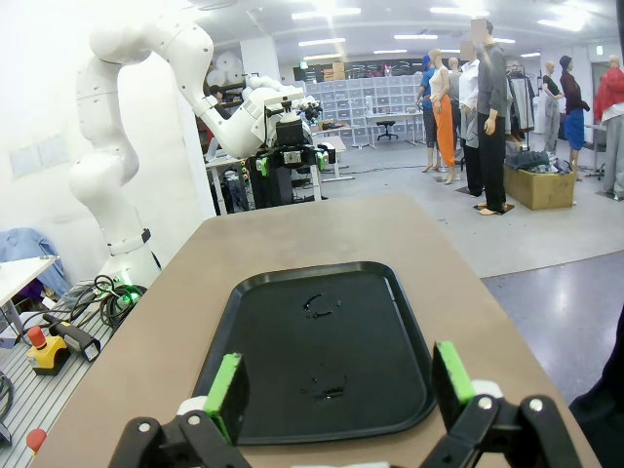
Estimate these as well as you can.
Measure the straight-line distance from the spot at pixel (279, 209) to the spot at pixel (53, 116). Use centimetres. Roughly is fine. 183
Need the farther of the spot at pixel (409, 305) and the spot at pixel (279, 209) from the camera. spot at pixel (279, 209)
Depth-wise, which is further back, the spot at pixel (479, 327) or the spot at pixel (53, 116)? spot at pixel (53, 116)
